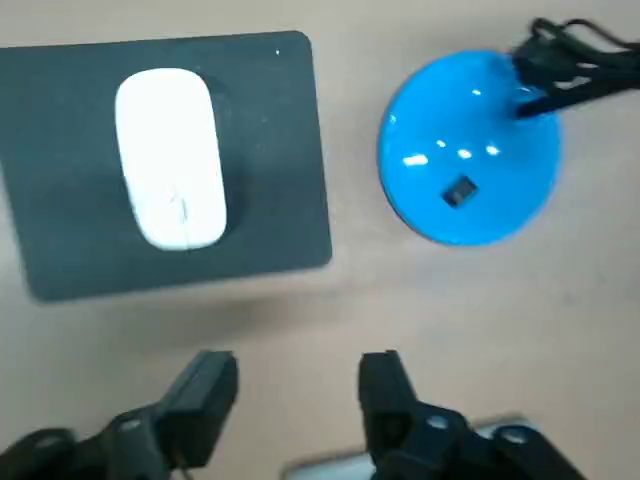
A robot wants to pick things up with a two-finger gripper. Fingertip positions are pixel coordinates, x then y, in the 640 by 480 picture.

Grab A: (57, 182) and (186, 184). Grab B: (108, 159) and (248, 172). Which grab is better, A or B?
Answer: B

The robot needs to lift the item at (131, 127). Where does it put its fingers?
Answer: [[116, 171], [240, 160]]

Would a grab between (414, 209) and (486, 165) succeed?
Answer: Yes

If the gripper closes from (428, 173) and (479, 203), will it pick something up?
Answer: Yes

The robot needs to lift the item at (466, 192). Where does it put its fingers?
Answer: [[433, 179], [469, 204]]

